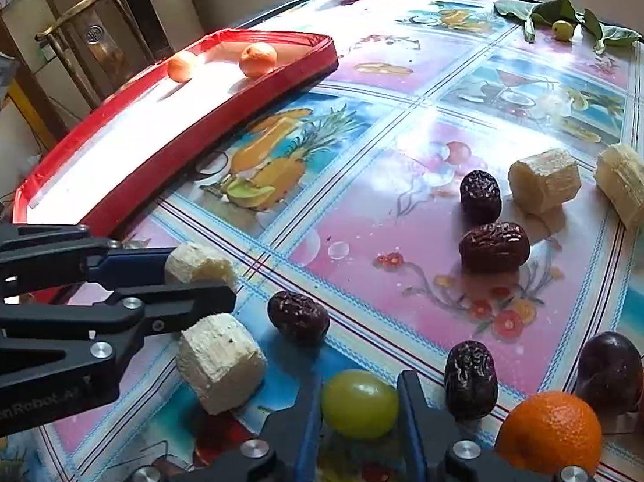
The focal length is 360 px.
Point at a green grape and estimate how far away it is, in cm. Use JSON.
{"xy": [360, 402], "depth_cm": 10.5}
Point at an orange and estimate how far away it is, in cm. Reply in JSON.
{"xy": [549, 432], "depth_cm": 8.5}
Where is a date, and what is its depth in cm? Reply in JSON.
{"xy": [471, 380], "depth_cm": 11.1}
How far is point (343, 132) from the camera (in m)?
0.208
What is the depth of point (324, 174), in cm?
19.0
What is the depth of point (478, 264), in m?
0.138
